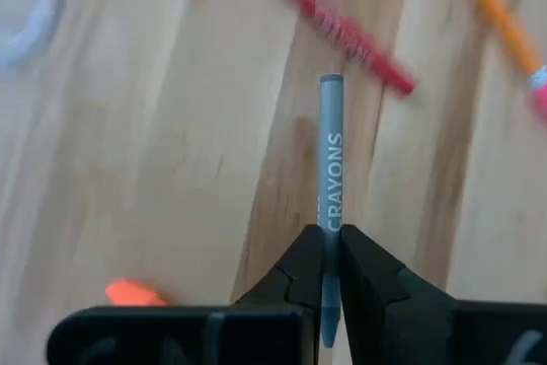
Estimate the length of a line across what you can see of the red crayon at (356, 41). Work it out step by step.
Real span ~ 1.2 cm
Edge pixels: (345, 53), (364, 33)
Span in pixels = sqrt((364 - 345)**2 + (53 - 33)**2) = 28 px
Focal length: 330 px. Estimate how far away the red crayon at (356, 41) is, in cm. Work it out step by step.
Distance = focal length * real span / span in pixels = 330 * 1.2 / 28 = 14.1 cm
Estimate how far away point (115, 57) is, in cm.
12.0
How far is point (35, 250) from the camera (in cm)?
11.1
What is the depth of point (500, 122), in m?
0.149
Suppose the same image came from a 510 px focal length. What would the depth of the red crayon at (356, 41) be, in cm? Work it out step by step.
Distance = focal length * real span / span in pixels = 510 * 1.2 / 28 = 21.9 cm
